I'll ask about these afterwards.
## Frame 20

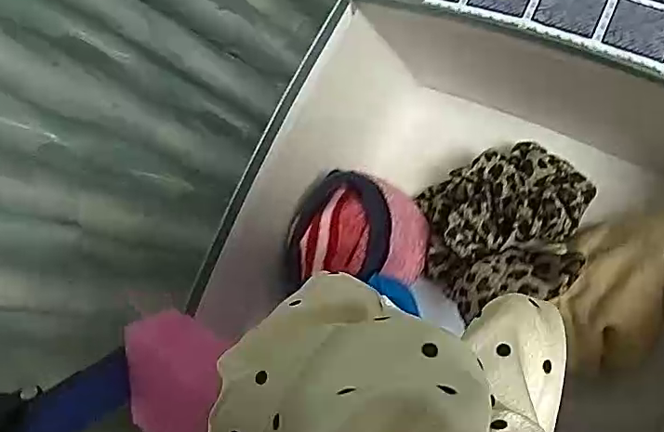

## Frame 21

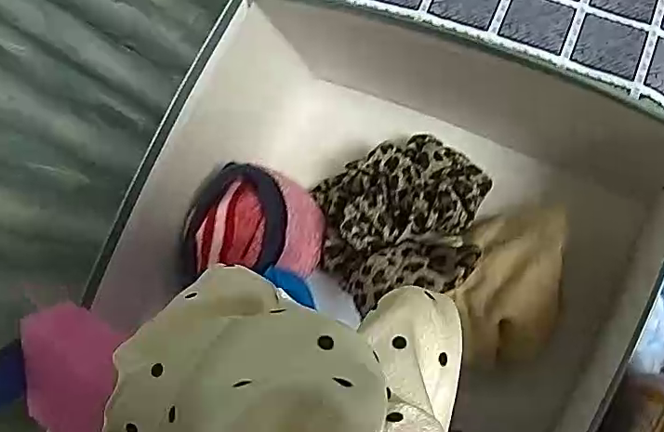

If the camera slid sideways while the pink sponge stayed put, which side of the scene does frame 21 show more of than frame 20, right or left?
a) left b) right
b
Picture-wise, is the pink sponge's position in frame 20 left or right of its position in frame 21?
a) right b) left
a
